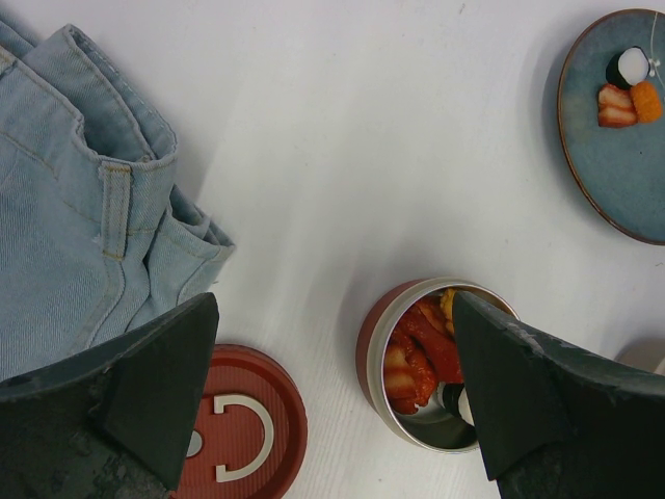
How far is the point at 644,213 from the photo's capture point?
1.179 feet

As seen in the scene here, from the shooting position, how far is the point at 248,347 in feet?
0.893

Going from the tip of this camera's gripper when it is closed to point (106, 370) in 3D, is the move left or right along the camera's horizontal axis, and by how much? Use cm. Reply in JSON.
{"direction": "left", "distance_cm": 4.4}

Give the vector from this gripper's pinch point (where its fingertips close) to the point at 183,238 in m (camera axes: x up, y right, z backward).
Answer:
(0.025, -0.087, -0.082)

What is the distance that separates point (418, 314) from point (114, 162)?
201 mm

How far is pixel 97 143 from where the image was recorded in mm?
247

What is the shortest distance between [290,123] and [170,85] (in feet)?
0.281

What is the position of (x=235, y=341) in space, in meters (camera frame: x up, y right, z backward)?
(-0.064, -0.071, -0.279)

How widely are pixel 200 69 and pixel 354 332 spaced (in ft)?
0.719

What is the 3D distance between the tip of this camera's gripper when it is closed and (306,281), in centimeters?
14.7

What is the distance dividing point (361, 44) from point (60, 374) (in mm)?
312

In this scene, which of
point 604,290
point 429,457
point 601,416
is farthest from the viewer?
point 604,290

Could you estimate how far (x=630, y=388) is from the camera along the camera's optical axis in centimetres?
6.3

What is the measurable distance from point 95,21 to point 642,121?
1.457ft

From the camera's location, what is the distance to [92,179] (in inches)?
7.59

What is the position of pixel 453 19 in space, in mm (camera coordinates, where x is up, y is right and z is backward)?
(195, 98, -341)

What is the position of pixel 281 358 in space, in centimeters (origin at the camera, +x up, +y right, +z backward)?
(-7.7, -4.1, -28.6)

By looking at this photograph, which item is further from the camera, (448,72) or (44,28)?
(448,72)

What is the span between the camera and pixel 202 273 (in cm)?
25.8

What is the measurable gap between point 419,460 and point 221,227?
0.747 ft

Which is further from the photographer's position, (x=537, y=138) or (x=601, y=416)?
(x=537, y=138)

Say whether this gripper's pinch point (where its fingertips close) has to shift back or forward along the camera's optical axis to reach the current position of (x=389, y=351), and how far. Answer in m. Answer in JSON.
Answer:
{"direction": "forward", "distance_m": 0.115}

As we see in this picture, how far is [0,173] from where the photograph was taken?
234mm

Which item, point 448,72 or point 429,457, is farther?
point 448,72

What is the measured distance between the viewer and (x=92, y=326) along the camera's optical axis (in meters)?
0.234

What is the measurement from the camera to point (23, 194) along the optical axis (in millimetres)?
237

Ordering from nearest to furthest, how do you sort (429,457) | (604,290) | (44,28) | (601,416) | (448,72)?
1. (601,416)
2. (44,28)
3. (429,457)
4. (448,72)
5. (604,290)
